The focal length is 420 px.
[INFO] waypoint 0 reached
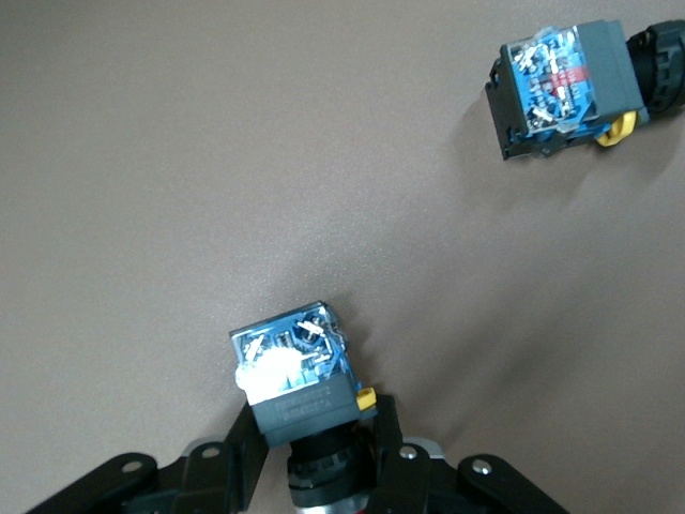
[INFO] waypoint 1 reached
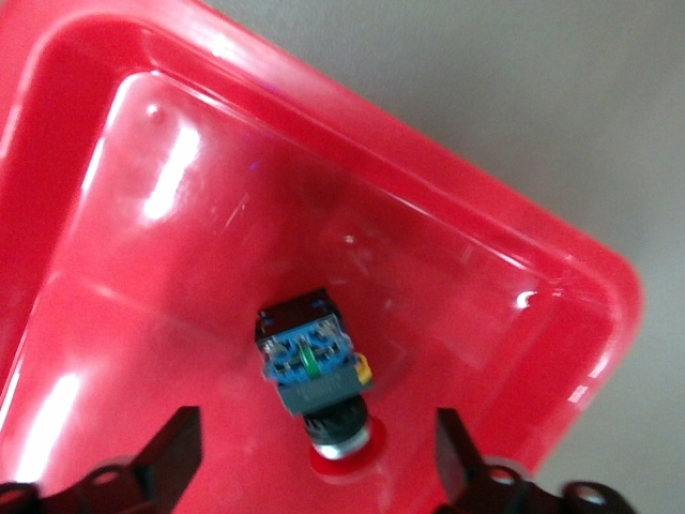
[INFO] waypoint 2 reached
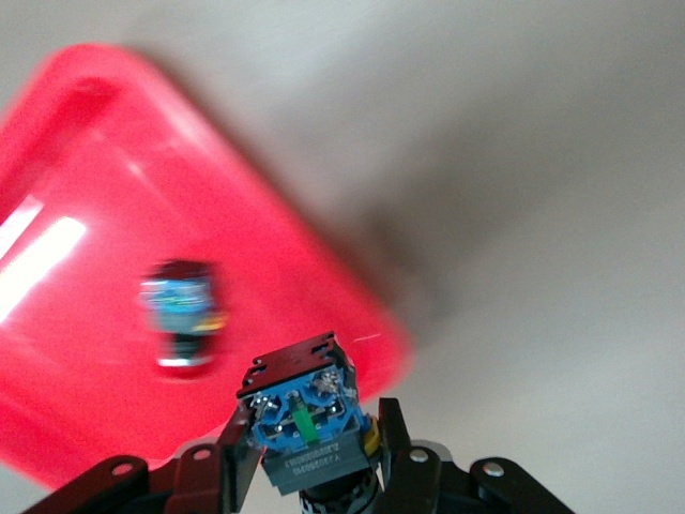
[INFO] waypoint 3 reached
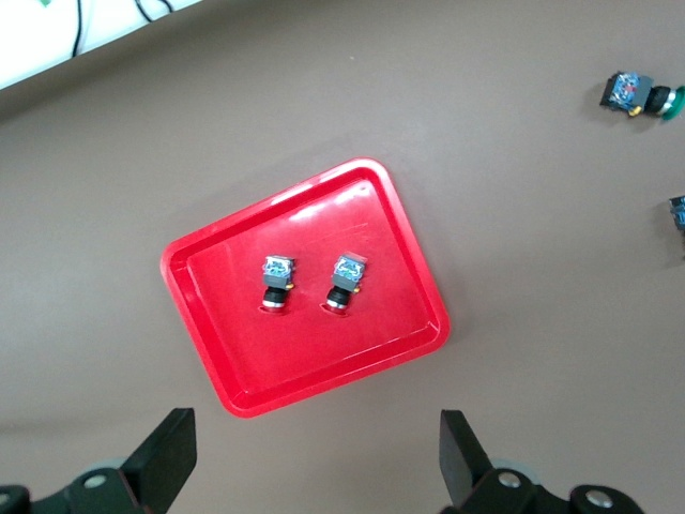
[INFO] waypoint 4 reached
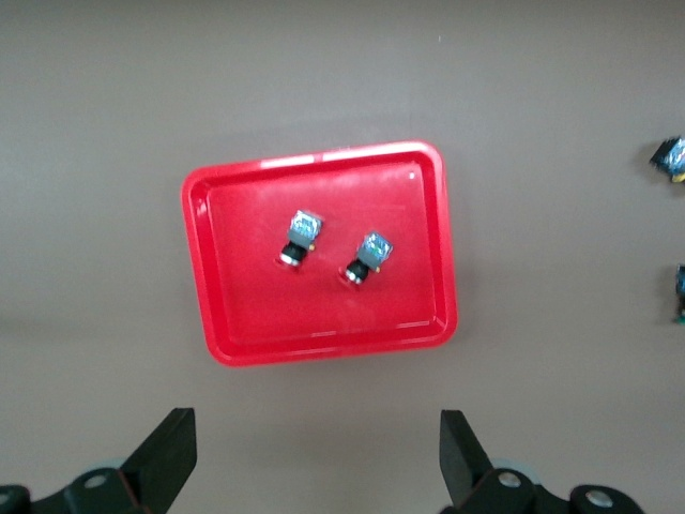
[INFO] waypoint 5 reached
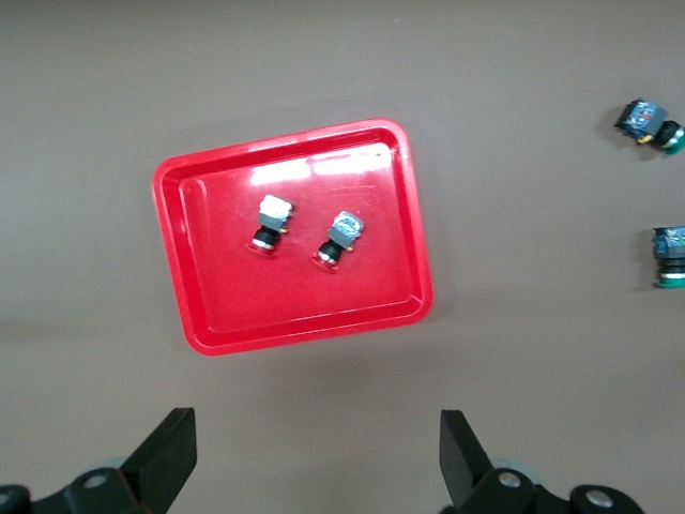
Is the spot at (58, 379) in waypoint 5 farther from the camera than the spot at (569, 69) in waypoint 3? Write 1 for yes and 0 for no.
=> 1
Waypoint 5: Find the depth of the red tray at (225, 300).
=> About 568 millimetres.
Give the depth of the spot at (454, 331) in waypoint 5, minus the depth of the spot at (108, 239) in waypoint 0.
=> 392 millimetres.
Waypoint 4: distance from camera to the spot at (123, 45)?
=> About 523 millimetres.
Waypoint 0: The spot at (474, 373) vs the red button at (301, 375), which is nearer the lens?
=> The red button at (301, 375).
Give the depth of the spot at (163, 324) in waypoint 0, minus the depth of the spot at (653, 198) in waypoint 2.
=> -77 millimetres.
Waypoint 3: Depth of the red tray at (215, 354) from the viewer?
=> About 575 millimetres.
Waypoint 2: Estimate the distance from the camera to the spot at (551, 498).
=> About 96 millimetres.
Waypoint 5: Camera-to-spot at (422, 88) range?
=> About 530 millimetres.
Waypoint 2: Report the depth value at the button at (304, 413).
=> About 130 millimetres.
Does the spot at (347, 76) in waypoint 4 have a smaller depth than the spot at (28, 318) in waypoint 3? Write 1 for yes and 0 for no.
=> 1
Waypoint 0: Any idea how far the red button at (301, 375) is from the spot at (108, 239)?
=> About 102 millimetres.
